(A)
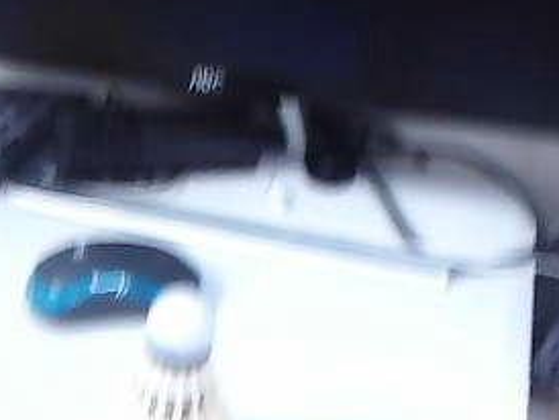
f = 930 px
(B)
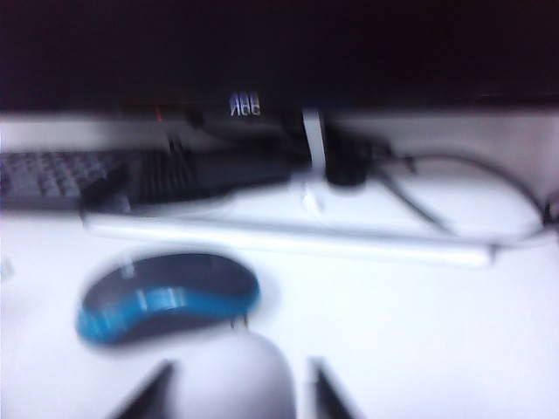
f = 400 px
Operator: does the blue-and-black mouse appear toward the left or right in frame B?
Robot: left
